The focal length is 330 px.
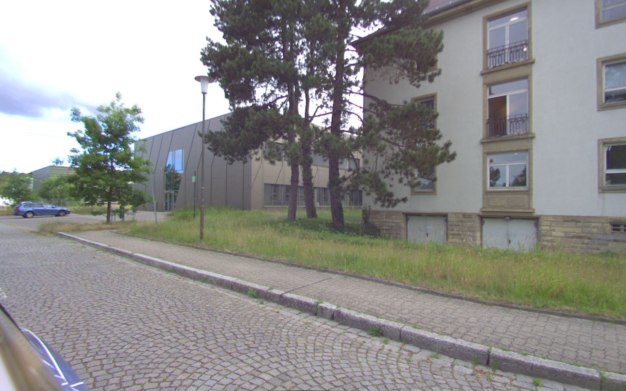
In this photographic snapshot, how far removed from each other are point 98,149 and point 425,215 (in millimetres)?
19690

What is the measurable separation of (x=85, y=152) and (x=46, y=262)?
10.1 meters

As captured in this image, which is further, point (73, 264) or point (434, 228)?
point (434, 228)

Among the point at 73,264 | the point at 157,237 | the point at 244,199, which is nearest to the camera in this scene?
the point at 73,264

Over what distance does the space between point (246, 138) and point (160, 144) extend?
33.1 m

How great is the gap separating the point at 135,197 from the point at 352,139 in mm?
13410

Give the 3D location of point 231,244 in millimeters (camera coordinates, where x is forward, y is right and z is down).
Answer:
(9991, -2362, 1502)

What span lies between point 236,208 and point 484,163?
21031 millimetres

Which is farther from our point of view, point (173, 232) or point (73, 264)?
point (173, 232)

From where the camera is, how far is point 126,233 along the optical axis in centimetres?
1404

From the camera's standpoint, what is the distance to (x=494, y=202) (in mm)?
16416

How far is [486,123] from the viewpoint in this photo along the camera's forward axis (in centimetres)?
1677

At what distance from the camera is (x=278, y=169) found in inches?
1269

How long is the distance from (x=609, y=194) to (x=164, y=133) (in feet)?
138

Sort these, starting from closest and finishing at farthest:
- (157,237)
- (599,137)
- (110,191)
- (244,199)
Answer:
(157,237) → (599,137) → (110,191) → (244,199)

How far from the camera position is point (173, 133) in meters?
40.0

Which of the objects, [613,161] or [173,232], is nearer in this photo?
[173,232]

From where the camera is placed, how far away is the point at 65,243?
12471mm

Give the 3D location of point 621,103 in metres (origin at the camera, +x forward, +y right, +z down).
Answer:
(13.44, 12.94, -3.64)

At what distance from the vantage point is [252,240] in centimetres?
996

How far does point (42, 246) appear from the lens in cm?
1136

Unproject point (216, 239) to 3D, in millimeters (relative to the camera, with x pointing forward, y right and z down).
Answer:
(10792, -3035, 1444)

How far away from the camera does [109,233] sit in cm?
1489
